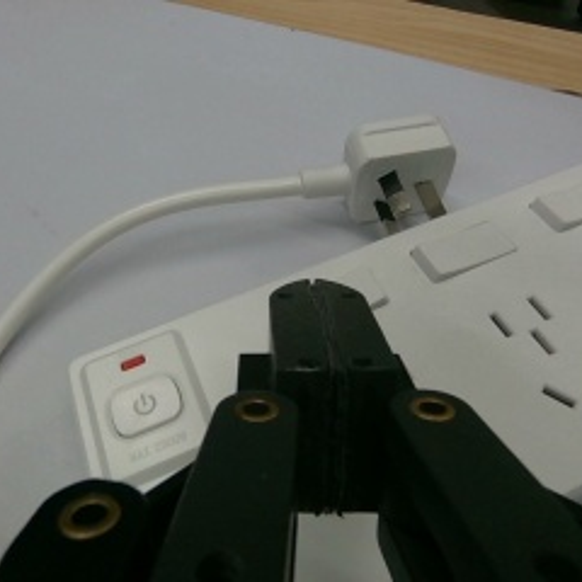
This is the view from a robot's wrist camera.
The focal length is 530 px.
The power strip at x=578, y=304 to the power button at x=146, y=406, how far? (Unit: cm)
12
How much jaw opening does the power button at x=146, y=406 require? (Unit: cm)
2
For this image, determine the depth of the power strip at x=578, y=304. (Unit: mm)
145
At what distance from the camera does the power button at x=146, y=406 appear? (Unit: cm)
14
